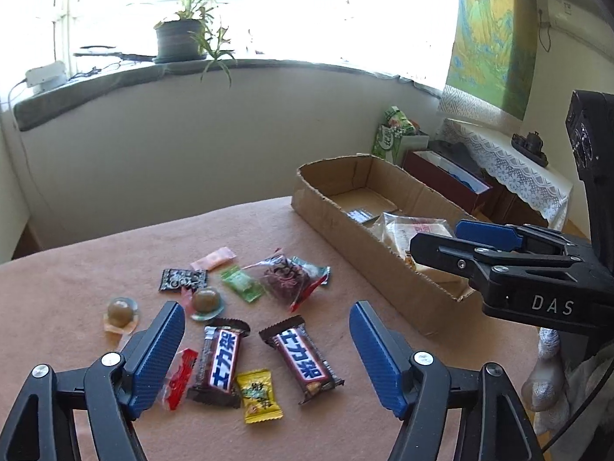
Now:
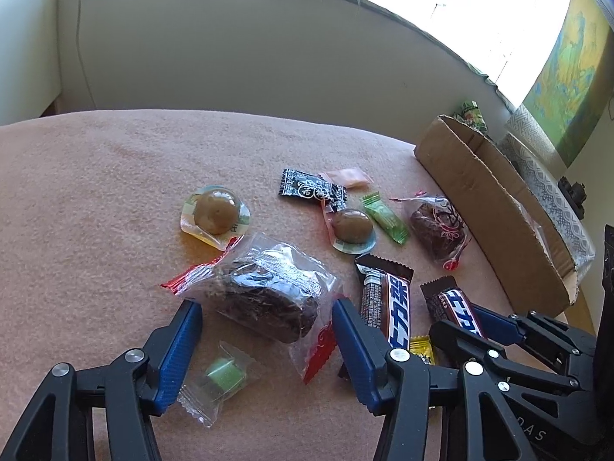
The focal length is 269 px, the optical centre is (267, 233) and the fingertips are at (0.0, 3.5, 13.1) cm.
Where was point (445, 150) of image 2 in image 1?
[306, 199]
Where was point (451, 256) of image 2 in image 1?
[293, 301]
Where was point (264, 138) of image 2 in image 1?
[154, 247]
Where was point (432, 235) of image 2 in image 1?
[276, 288]
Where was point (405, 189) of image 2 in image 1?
[271, 249]
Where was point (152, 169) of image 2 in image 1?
[86, 290]
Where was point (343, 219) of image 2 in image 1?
[197, 297]
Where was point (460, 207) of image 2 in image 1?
[336, 243]
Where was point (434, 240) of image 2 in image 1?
[280, 291]
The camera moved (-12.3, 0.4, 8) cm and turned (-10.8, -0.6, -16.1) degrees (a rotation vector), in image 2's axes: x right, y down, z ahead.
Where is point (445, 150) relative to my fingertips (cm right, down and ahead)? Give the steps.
Match in image 1: (306, 199)
Lens distortion: too large to triangulate
Depth by eye ≈ 23.6 cm
Right of the camera ≈ 19.4 cm
Down from the camera ≈ -9.0 cm
Offset = (right, down, depth) - fingertips = (19.4, -9.0, 23.6) - (0.0, 3.5, 13.1) = (19.4, -12.5, 10.5) cm
Would closing now pinch that exact spot? no
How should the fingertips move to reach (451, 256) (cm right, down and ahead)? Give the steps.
Match in image 1: (293, 301)
Lens distortion: too large to triangulate
Depth by eye ≈ 16.7 cm
Right of the camera ≈ 13.8 cm
Down from the camera ≈ 1.7 cm
Offset = (right, down, depth) - fingertips = (13.8, 1.7, 16.7) - (0.0, 3.5, 13.1) = (13.8, -1.8, 3.6) cm
Would closing now pinch that exact spot? no
